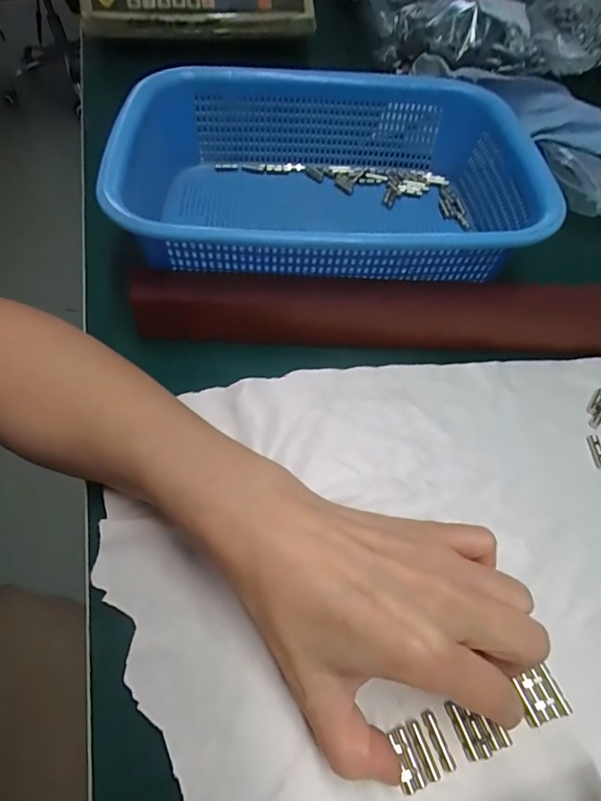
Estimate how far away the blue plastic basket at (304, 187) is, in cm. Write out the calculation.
Opposite edges: (96, 175), (564, 196)
Physical size ≈ 35.4 cm
Size in the image = √((564 - 96)² + (196 - 175)²) = 468 px
Focal length ≈ 440 px
Depth = focal length × physical size / size in the image = 440 × 35.4 / 468 = 33.3 cm
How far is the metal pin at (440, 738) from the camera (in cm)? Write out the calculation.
Opposite edges: (425, 711), (451, 772)
Physical size ≈ 2.8 cm
Size in the image = √((451 - 425)² + (772 - 711)²) = 66 px
Depth = focal length × physical size / size in the image = 440 × 2.8 / 66 = 18.7 cm
